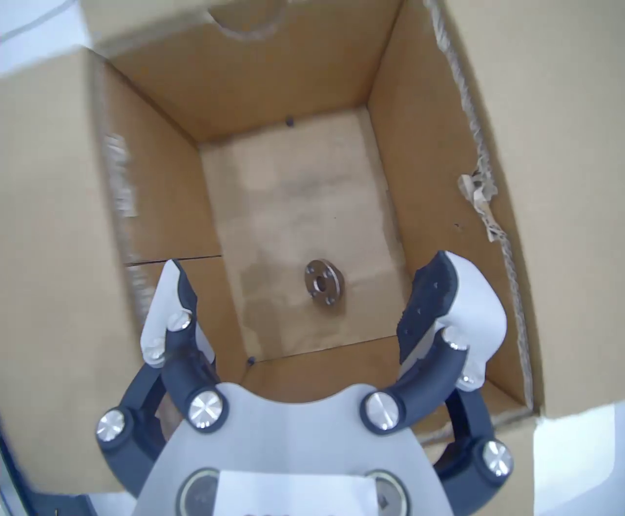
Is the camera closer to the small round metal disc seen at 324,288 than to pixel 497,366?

nope

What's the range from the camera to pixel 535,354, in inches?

5.1 inches

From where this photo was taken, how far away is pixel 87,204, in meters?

0.136 meters

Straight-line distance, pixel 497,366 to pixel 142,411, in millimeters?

209 millimeters

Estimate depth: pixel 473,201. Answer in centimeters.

14.2 centimeters

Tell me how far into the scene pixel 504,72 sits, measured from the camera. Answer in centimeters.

12.2 centimeters

